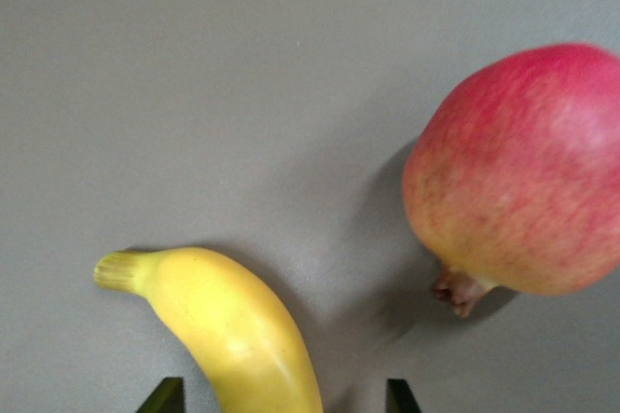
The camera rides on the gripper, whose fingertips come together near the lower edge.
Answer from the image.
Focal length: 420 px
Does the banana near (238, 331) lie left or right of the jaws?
The banana near (238, 331)? left.
